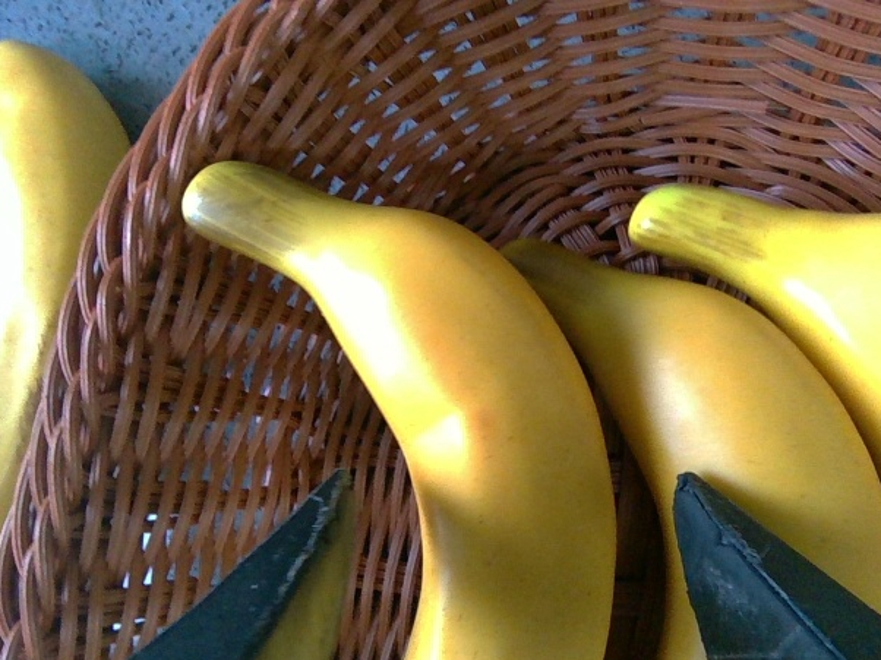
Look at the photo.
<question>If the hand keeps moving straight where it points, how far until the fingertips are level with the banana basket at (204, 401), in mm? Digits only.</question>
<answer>35</answer>
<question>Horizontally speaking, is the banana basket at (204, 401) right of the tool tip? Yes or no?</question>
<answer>No</answer>
